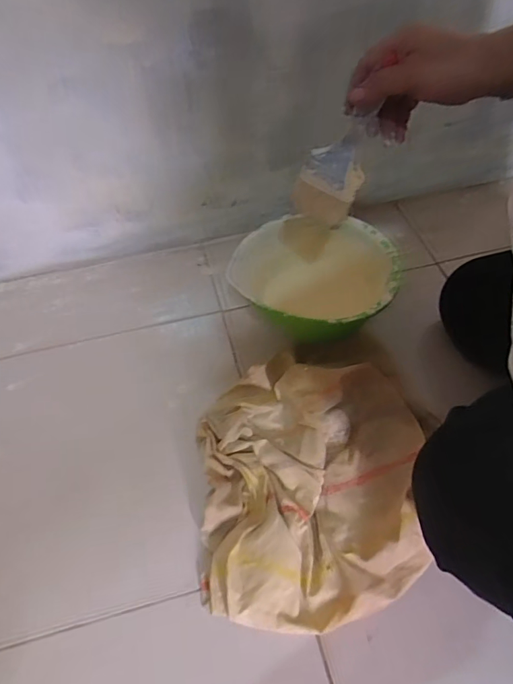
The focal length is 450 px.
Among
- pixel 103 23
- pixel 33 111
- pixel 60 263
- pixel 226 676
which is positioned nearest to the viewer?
pixel 226 676

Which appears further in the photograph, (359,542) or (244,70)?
(244,70)

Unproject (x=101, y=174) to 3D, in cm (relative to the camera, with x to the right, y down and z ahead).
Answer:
(-25.2, -27.2, 72.8)

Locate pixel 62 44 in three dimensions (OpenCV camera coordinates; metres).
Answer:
(-0.245, -0.376, 0.567)

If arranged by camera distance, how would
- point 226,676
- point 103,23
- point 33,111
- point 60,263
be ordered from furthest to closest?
1. point 60,263
2. point 33,111
3. point 103,23
4. point 226,676

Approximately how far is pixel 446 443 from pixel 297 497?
0.812 ft

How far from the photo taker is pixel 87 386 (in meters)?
0.698

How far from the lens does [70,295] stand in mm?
795

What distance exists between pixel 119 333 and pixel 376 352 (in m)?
0.423

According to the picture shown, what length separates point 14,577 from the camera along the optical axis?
21.80 inches

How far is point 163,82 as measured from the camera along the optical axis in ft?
2.114

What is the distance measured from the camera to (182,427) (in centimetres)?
66.7

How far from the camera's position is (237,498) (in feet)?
1.853

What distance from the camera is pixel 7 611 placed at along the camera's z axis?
52.7cm

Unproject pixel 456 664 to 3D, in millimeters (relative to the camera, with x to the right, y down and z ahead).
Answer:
(219, 353, 492)

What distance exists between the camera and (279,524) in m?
0.525

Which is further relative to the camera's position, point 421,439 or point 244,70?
point 244,70

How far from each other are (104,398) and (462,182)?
2.781ft

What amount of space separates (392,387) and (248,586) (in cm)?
32.1

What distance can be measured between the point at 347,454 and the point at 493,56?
0.455 meters

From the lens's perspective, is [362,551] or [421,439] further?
[421,439]

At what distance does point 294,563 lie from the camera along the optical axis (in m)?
0.505

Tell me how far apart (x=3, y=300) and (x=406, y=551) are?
0.752 m
